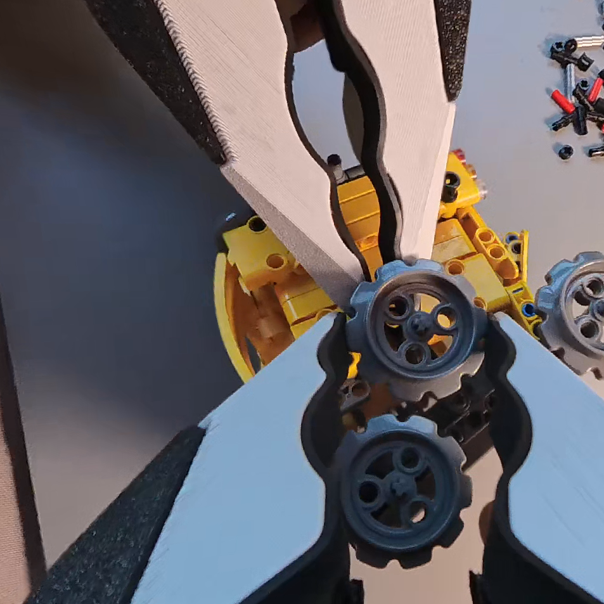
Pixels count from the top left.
Could you check which is nearer to the camera, the grey table at [111, 281] or the side wheel at [597, 314]?
Answer:
the side wheel
Could you check which is nearer to the camera, point [234, 85] or point [526, 300]?
Answer:
point [234, 85]
Could you check which is nearer to the camera, point [488, 199] or point [390, 295]?
Answer:
point [390, 295]
Could you check which is nearer to the camera, point [547, 2] or point [443, 100]?
Answer:
point [443, 100]
